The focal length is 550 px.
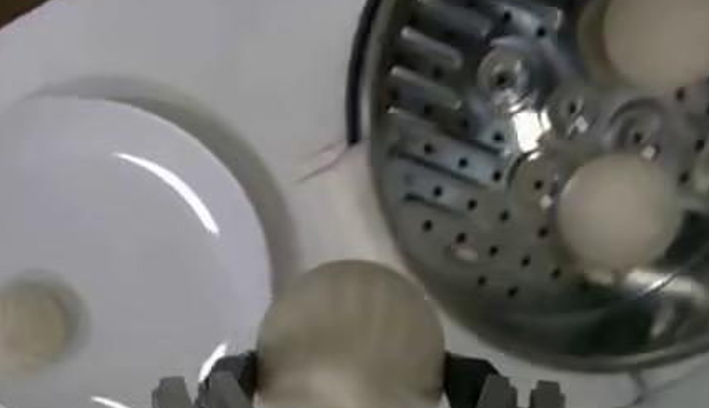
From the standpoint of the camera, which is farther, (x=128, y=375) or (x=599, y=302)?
(x=128, y=375)

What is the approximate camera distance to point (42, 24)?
1.469 feet

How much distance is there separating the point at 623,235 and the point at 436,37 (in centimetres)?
16.6

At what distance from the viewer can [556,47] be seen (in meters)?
0.362

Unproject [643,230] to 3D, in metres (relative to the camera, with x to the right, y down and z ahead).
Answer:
(0.172, 0.016, 0.333)

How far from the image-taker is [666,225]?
33.5 cm

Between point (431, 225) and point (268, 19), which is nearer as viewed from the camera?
point (431, 225)

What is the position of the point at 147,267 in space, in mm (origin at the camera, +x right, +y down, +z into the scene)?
(-190, 58, 485)

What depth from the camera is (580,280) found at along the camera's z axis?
1.258 ft

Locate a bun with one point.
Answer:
[348,338]

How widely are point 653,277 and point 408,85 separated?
208 mm

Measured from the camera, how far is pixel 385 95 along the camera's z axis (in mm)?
353

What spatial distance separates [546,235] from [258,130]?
25.6 centimetres

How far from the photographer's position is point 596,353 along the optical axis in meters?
0.325

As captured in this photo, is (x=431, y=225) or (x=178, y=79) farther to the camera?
(x=178, y=79)

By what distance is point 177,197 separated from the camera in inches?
18.63

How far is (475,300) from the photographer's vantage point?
0.371m

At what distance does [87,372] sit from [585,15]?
50.5 centimetres
